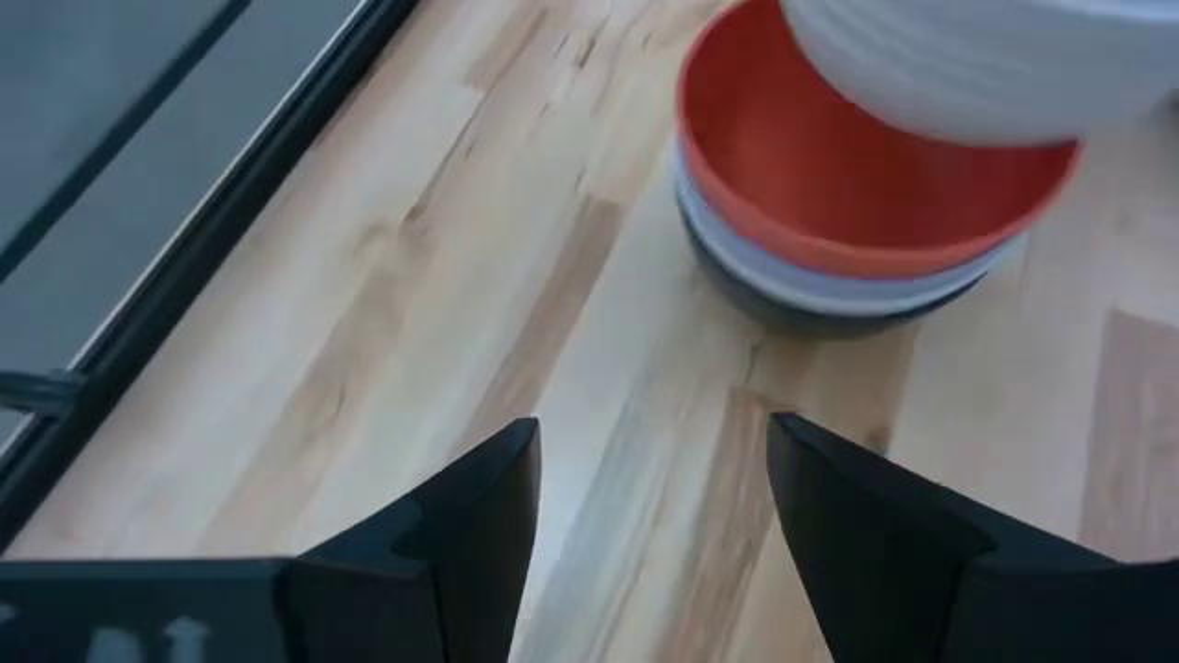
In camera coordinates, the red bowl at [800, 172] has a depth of 30.6cm.
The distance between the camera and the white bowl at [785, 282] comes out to 24.5cm.
